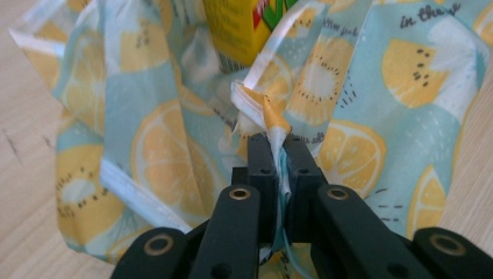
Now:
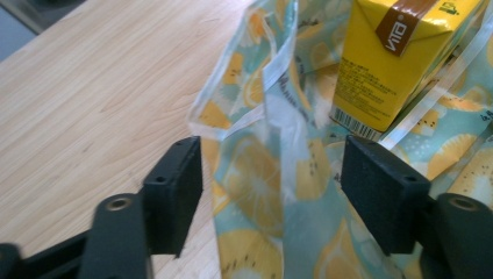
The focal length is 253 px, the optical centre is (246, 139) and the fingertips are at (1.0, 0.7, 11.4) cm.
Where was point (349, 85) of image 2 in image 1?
[214, 17]
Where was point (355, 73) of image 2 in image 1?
[212, 1]
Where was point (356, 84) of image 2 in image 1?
[217, 13]
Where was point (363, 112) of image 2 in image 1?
[233, 47]
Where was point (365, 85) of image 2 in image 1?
[222, 11]
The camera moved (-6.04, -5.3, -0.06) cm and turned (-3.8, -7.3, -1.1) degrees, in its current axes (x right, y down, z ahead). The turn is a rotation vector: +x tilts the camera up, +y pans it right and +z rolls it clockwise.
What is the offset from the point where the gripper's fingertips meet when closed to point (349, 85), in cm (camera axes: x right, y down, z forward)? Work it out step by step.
In image 1: (214, 17)
Lens distortion: small
With the camera's turn undone = (214, 17) rotated by (3.8, 7.3, 1.1) degrees = (248, -4)
Disparity in x = 248 - 349 = -101 px
Pixels from centre = 248 - 246 = 2 px
Depth = (focal length × move right - pixels from centre × move ahead) / disparity = (253 × (-6.04) - 2 × (-0.06)) / (-101) = (-1528.12 - (-0.12)) / (-101) = -1528 / (-101) = 15.1 cm
Right of the camera = (x - centre x) × depth / focal length = (349 - 246) × 15.1 / 253 = 6.1 cm
Down from the camera = (y - centre y) × depth / focal length = (85 - 139) × 15.1 / 253 = -3.2 cm
Offset = (right, down, depth) - fingertips = (6.1, -3.2, 15.1) - (1.0, 0.7, 11.4) = (5.1, -3.9, 3.7) cm
Would closing now pinch that exact spot? no
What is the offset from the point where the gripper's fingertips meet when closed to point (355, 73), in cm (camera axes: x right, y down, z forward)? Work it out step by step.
In image 1: (212, 1)
Lens distortion: small
With the camera's turn undone = (212, 1) rotated by (3.8, 7.3, 1.1) degrees = (247, -21)
Disparity in x = 247 - 355 = -108 px
Pixels from centre = 247 - 246 = 1 px
Depth = (focal length × move right - pixels from centre × move ahead) / disparity = (253 × (-6.04) - 1 × (-0.06)) / (-108) = (-1528.12 - (-0.06)) / (-108) = -1528.06 / (-108) = 14.1 cm
Right of the camera = (x - centre x) × depth / focal length = (355 - 246) × 14.1 / 253 = 6.1 cm
Down from the camera = (y - centre y) × depth / focal length = (73 - 139) × 14.1 / 253 = -3.7 cm
Offset = (right, down, depth) - fingertips = (6.1, -3.7, 14.1) - (1.0, 0.7, 11.4) = (5.1, -4.4, 2.7) cm
Would closing now pinch that exact spot? no
